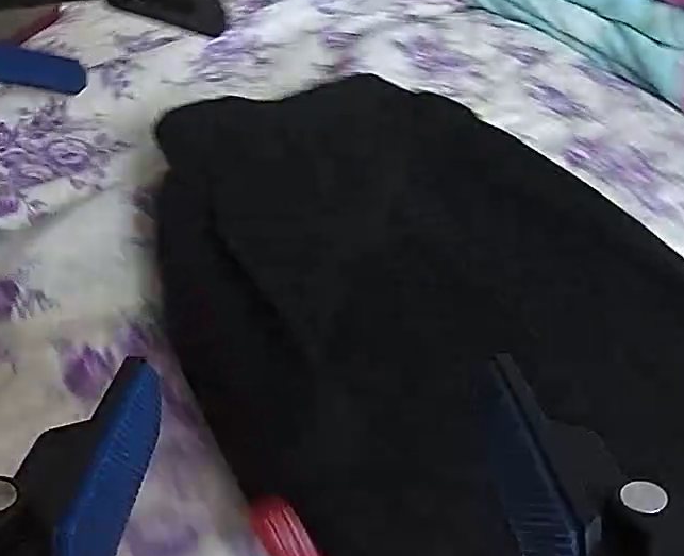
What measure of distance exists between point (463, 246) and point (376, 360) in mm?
70

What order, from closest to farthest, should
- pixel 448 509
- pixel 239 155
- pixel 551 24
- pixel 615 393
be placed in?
pixel 448 509 → pixel 615 393 → pixel 239 155 → pixel 551 24

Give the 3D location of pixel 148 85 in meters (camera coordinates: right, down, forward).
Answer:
(-0.108, -0.106, 0.344)

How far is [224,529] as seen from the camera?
0.536ft

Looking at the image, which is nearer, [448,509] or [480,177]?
[448,509]

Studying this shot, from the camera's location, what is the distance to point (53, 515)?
2.90 inches

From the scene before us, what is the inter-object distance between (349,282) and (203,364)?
61 mm

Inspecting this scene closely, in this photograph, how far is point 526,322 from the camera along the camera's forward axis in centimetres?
23.6

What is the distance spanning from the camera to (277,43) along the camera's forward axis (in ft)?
1.384

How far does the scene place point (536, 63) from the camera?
47.0 cm

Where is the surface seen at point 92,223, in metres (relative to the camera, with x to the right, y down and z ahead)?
(-0.097, -0.020, 0.241)

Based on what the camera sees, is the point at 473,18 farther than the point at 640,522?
Yes

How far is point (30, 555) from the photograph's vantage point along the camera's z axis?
0.069 meters

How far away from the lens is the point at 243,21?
430 mm

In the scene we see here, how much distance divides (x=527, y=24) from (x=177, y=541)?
1.718ft

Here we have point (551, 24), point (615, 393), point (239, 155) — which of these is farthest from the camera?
point (551, 24)

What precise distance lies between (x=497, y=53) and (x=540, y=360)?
32.4cm

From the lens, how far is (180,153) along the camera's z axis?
0.261m

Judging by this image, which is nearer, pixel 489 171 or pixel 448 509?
pixel 448 509

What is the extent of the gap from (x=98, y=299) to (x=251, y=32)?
0.273m

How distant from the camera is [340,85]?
319mm

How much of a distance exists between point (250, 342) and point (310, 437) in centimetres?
3.8

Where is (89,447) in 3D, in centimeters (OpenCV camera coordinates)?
(-3.6, 2.5, 8.8)
